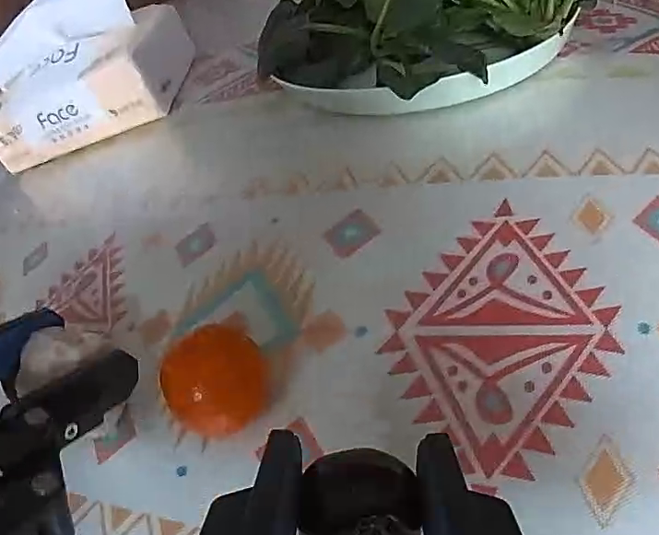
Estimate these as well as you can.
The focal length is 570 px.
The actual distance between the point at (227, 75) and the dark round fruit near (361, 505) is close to 12.3 inches.
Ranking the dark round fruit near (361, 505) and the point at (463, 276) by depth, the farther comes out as the point at (463, 276).
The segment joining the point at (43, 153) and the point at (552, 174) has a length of 12.7 inches.
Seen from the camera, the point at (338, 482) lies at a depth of 4.1 inches.
